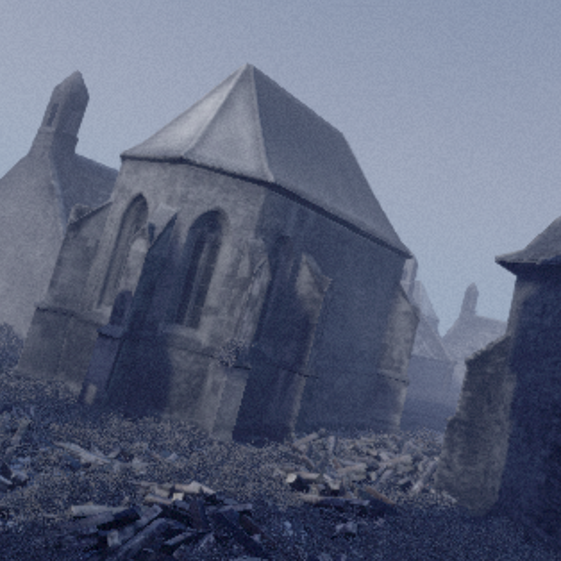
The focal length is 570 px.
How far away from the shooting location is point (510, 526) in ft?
48.0

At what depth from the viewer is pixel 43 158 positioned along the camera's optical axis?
28300 mm

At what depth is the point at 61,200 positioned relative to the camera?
26.8 m

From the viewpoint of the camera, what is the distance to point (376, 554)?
1119 cm

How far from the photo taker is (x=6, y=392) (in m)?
15.6

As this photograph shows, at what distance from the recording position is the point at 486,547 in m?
13.4

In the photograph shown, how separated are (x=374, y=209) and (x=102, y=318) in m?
12.2

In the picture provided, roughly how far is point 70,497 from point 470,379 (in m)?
11.7

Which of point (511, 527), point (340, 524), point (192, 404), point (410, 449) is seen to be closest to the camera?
point (340, 524)

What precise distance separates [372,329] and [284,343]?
19.7 feet

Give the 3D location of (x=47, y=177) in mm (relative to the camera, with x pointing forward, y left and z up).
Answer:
(27521, 11215, 5081)

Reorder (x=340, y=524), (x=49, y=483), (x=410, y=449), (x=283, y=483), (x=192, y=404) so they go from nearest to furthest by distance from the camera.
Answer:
(x=49, y=483) < (x=340, y=524) < (x=283, y=483) < (x=192, y=404) < (x=410, y=449)

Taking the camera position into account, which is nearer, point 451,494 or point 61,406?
point 61,406

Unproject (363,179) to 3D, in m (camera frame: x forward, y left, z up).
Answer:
(25.04, -3.72, 4.60)

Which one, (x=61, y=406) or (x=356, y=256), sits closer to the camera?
(x=61, y=406)

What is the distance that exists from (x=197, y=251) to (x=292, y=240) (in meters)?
3.22

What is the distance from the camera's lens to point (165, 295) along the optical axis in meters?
16.9

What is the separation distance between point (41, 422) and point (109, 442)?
1.84 meters

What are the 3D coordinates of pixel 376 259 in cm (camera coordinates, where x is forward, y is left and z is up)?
(2321, -390, 95)

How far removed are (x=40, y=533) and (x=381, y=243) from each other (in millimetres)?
17035

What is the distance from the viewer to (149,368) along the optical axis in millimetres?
16772

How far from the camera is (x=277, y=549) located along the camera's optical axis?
9.95m

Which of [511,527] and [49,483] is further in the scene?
[511,527]
